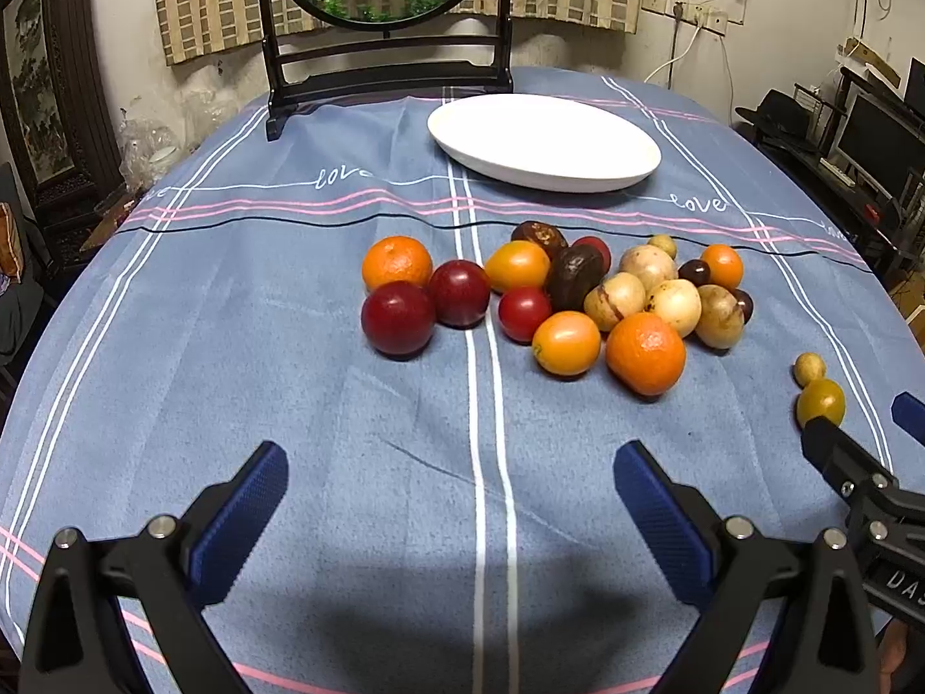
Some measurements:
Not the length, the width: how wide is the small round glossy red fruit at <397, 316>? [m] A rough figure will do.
0.04

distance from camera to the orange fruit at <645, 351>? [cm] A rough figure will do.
18

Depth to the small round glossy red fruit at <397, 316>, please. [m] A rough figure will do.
0.21

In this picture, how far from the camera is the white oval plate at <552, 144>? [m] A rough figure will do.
0.41

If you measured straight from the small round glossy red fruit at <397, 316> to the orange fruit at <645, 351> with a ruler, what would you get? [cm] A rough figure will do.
13

